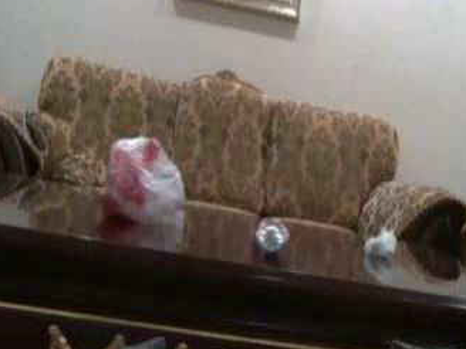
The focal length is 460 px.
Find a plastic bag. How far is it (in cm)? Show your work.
Location: (145, 189)
Opposite edges: (107, 180), (181, 180)
Size in pixels = 181 − 107 = 74 px
Actual size ≈ 15.5 cm
Depth = focal length × actual size / size in pixels = 460 × 15.5 / 74 = 96.4 cm
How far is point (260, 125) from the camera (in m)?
2.667
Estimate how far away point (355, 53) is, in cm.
298.5
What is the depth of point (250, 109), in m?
2.667
